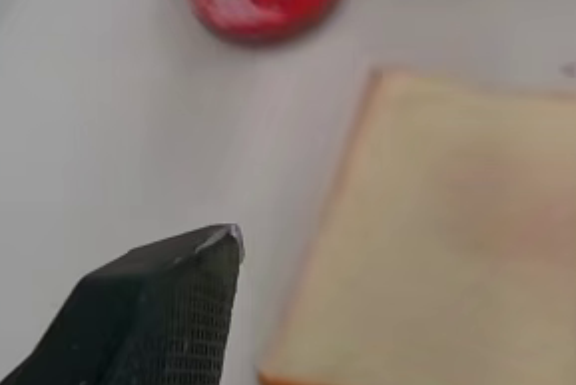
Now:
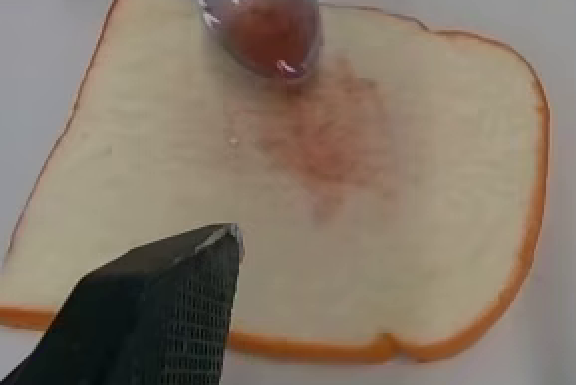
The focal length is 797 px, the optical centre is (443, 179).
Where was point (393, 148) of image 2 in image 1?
out of view
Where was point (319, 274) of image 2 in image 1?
out of view
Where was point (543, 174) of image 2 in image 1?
out of view
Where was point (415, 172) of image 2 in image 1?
out of view
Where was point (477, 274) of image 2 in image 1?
out of view
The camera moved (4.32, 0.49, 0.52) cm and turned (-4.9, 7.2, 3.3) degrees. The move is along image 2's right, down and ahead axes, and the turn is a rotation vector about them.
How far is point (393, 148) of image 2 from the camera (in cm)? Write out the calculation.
Match in image 1: out of view, so can't triangulate
Depth by eye: about 21.5 cm
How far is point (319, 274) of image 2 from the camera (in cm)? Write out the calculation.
Match in image 1: out of view, so can't triangulate
Depth by eye: about 20.1 cm
